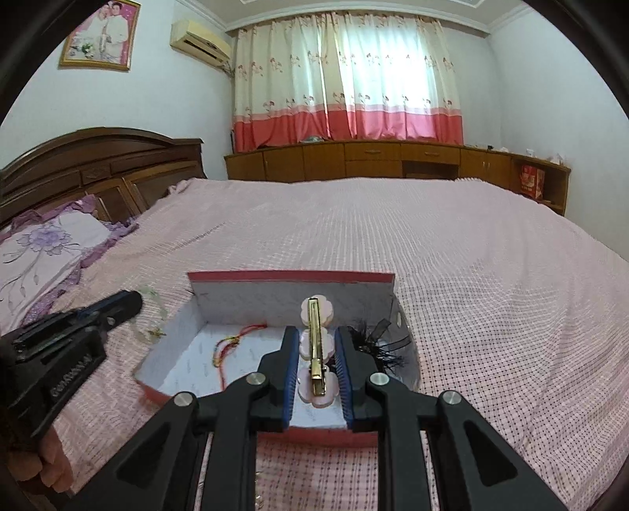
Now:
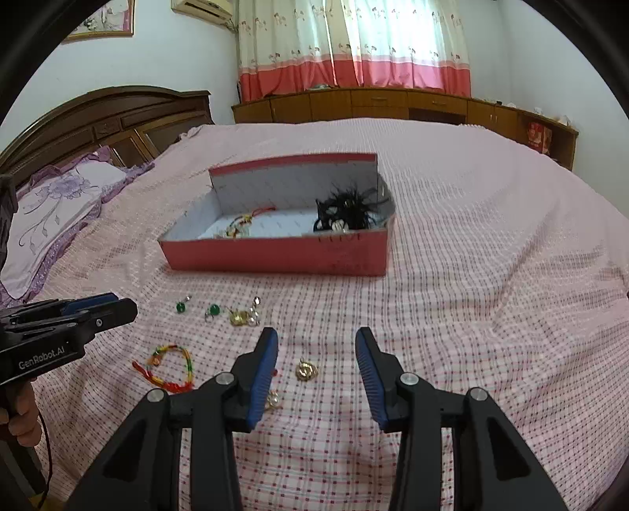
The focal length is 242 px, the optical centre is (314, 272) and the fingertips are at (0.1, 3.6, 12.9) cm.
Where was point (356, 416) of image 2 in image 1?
out of view
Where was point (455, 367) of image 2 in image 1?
out of view
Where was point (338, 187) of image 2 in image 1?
[345, 316]
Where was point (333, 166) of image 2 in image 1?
[339, 286]
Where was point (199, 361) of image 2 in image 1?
out of view
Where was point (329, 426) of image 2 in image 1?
out of view
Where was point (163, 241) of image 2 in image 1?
[138, 380]
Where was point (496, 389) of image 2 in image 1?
out of view
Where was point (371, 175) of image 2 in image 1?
[385, 297]
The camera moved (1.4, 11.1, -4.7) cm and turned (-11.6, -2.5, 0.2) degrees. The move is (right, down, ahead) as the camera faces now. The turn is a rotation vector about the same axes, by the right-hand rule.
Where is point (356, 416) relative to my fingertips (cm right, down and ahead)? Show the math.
Same point in image 1: out of view, so can't triangulate
Estimated depth ≈ 12.7 cm
Right of the camera ≈ 2.6 cm
Down from the camera ≈ 8.8 cm
Offset = (right, down, depth) − fingertips = (2.6, 8.8, 12.7) − (0.1, 3.6, 12.9) = (2.5, 5.2, -0.2) cm
Would closing now pinch that exact spot? no
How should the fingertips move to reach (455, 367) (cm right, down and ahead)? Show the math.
Same point in image 1: out of view, so can't triangulate
Estimated depth ≈ 13.1 cm
Right of the camera ≈ 9.3 cm
Down from the camera ≈ 6.3 cm
Offset = (right, down, depth) − fingertips = (9.3, 6.3, 13.1) − (0.1, 3.6, 12.9) = (9.2, 2.7, 0.2) cm
Would closing now pinch that exact spot? no
